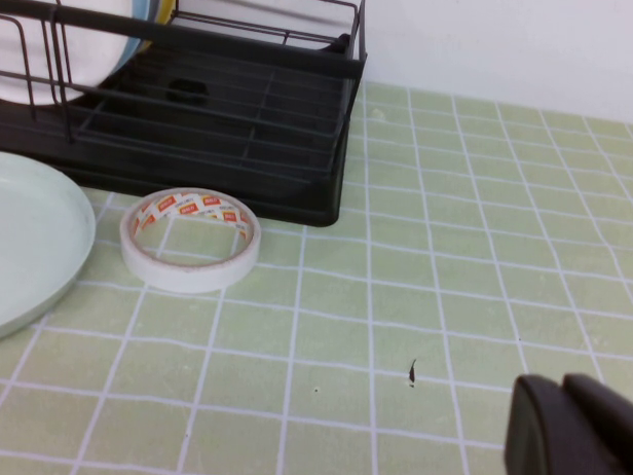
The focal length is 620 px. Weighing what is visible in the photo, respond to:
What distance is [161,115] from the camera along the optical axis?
1.609ft

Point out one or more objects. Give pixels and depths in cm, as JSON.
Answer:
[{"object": "rack", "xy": [240, 96], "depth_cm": 54.7}]

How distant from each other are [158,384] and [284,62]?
197 mm

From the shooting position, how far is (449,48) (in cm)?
63.3

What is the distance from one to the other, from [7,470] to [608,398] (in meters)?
0.267

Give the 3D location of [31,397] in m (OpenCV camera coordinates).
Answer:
(-0.140, 0.078, 0.305)

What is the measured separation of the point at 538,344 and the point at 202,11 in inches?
18.52

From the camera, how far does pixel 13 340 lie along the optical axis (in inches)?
12.91

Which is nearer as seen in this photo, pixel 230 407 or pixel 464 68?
pixel 230 407

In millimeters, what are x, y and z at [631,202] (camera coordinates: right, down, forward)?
(264, -30, 531)

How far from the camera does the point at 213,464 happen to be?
0.957ft

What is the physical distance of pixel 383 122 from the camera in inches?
22.86

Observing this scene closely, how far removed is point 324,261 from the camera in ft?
1.353

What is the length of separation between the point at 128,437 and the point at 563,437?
24.9 centimetres

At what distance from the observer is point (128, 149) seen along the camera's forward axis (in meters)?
0.440

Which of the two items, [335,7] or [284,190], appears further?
[335,7]

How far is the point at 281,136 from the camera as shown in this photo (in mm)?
485

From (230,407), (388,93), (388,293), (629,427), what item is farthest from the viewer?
(388,93)
